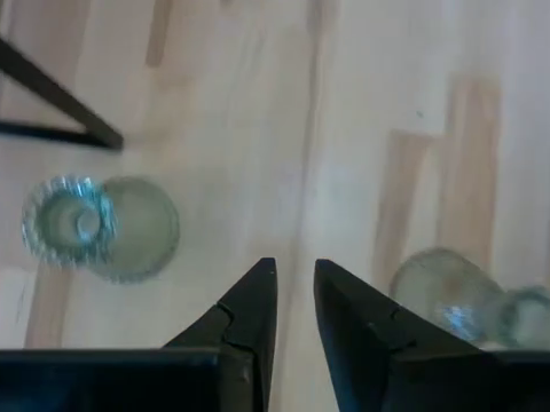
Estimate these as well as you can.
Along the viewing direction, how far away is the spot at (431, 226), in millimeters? 270 mm.
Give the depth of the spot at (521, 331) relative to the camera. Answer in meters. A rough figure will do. 0.18 m.
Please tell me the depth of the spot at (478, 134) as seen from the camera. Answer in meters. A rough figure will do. 0.28 m.
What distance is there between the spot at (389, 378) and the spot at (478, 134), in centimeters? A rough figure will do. 27 cm.
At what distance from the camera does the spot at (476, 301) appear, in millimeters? 268 mm.
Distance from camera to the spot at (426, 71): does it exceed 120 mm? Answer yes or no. Yes.
